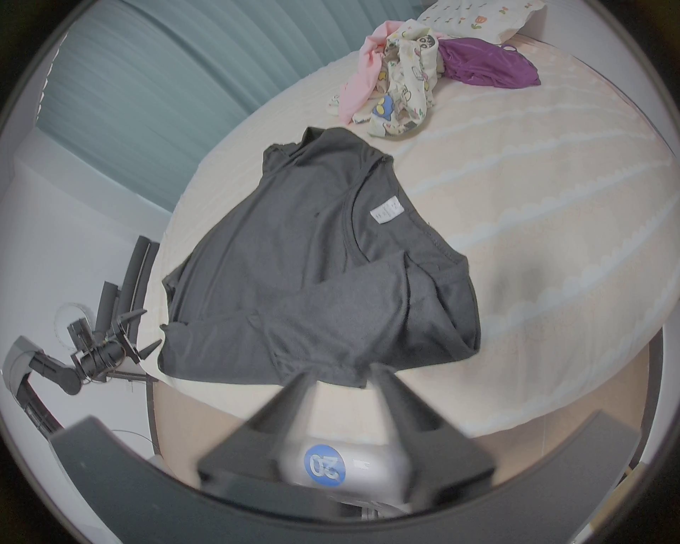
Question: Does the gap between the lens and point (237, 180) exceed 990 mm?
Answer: nope

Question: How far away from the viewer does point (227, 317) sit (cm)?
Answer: It's roughly 25.4 cm from the lens.

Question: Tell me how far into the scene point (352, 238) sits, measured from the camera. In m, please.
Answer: Approximately 0.197 m.

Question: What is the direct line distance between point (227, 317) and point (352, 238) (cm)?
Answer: It comes to 22.4 cm.

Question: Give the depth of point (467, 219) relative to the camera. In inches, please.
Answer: I'd say 5.8 in.

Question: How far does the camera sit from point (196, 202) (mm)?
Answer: Approximately 614 mm.

